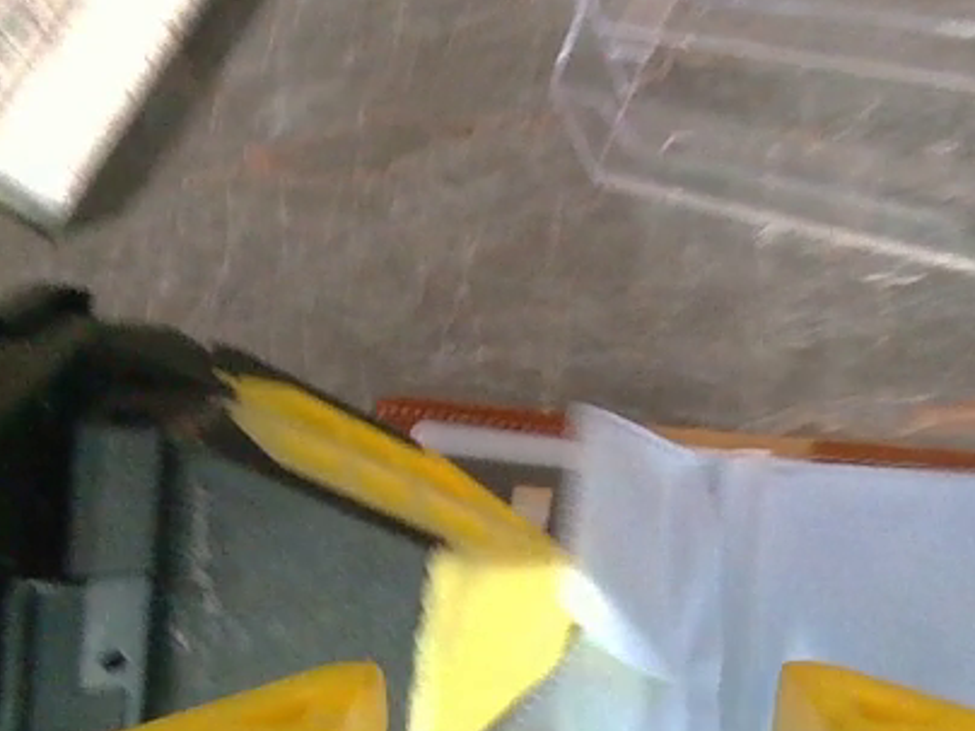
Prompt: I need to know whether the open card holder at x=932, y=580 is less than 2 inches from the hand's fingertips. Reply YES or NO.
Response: NO.

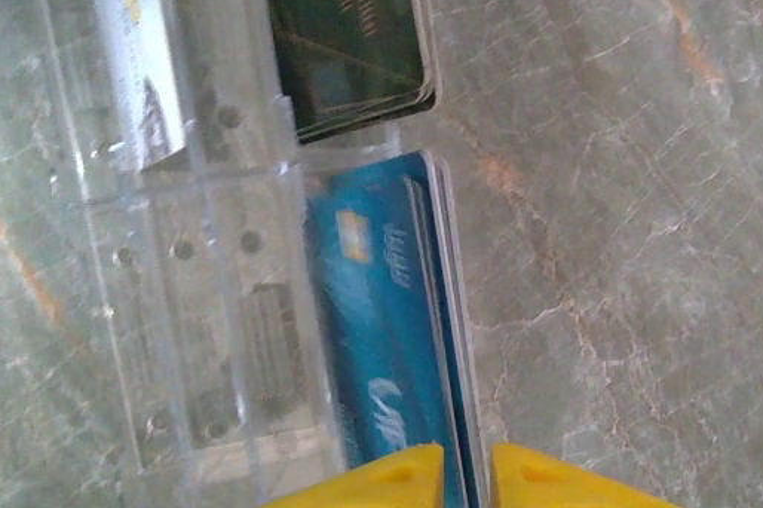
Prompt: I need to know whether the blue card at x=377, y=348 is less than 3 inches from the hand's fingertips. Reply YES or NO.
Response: YES.

